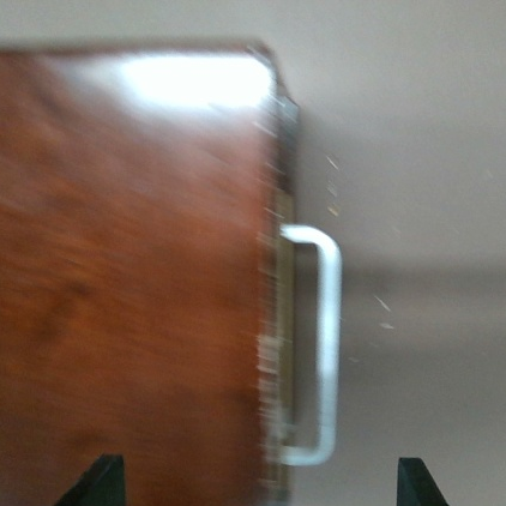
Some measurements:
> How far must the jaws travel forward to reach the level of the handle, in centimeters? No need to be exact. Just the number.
14
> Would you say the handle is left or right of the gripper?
right
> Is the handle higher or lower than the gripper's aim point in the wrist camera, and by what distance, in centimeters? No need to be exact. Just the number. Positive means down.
-9
